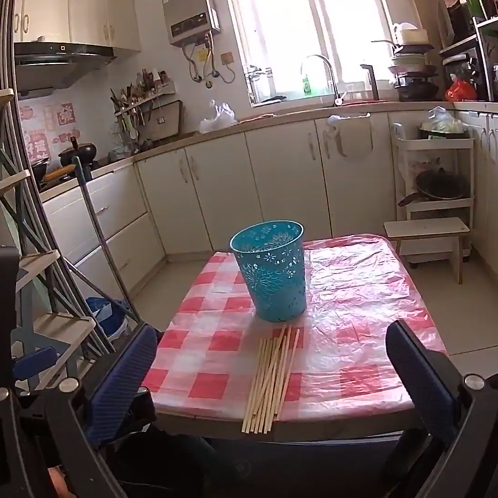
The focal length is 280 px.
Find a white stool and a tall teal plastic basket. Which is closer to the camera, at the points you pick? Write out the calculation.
White stool: at (441, 226), depth ~ 106.2 cm
Tall teal plastic basket: at (273, 282), depth ~ 47.2 cm
Comparison: 47.2 < 106.2
Closer: tall teal plastic basket
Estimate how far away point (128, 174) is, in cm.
151.9
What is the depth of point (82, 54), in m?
1.069
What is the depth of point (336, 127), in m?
1.174
